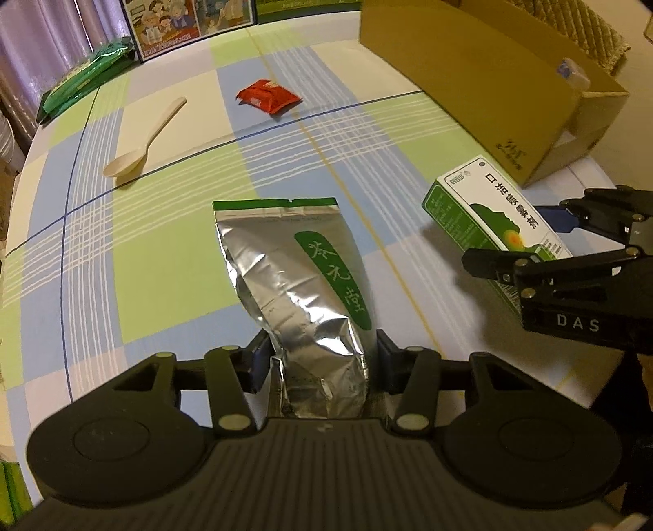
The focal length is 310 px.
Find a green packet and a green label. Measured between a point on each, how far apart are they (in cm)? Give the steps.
Green packet: pixel (479, 207), depth ≈ 16.8 cm
Green label: pixel (316, 246), depth ≈ 14.9 cm
Gap in the image plane ≈ 10.2 cm
Depth gap = 16.8 - 14.9 = 1.9 cm
Total distance = sqrt(gap in the image plane^2 + depth gap^2) = sqrt(10.2^2 + 1.9^2) = 10.4 cm
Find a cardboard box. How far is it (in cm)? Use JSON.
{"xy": [486, 59], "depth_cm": 21.7}
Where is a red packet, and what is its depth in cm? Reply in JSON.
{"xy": [264, 94], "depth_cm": 29.6}
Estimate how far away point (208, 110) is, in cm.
31.3
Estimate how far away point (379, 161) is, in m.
0.276
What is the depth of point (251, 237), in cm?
14.3
